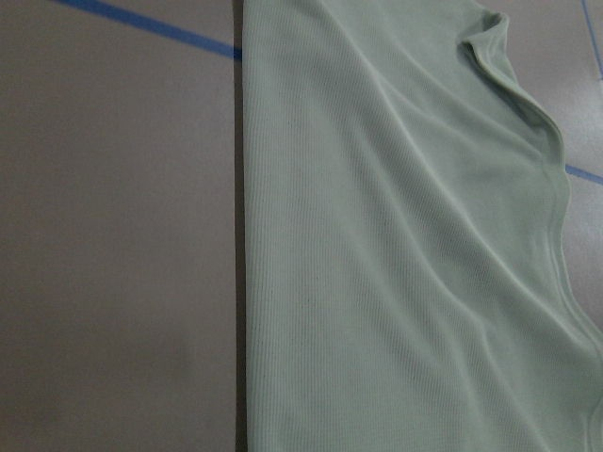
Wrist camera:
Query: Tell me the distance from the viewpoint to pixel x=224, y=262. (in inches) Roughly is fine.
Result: 10in.
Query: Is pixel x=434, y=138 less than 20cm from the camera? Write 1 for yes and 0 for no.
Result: 0
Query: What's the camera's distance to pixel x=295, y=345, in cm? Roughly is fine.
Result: 25cm.
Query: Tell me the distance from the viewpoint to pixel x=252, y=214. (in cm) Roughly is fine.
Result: 26cm.
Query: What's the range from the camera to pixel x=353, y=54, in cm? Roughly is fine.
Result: 33cm.
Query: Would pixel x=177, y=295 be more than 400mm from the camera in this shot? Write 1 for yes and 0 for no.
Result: 0
